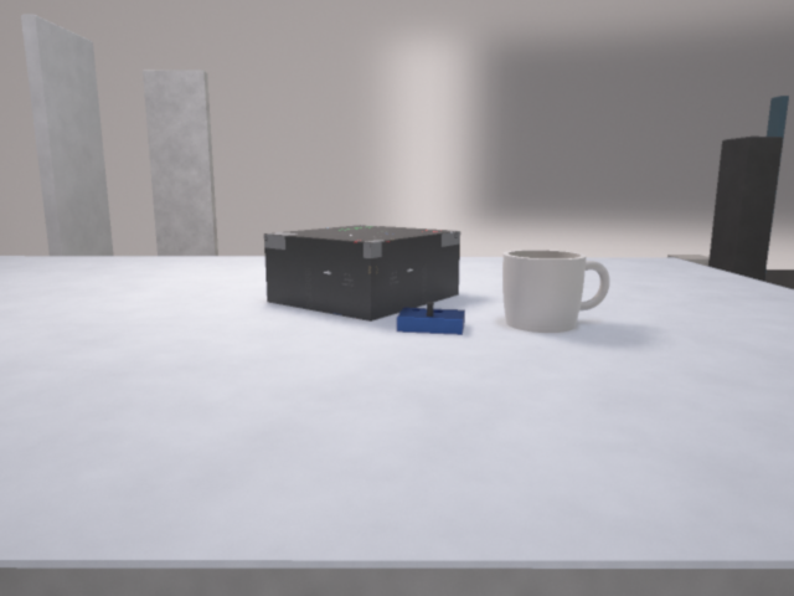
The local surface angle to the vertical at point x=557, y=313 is 8°.
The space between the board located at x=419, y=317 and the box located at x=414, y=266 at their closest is 1.0 inches.
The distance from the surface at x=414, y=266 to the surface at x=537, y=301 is 6.4 inches.
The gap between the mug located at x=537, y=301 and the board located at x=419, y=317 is 1.6 inches.
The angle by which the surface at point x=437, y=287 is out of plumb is 0°.
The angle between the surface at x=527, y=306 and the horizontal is 84°.
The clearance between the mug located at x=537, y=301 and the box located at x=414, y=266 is 4.2 inches.
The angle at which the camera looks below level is 11°.
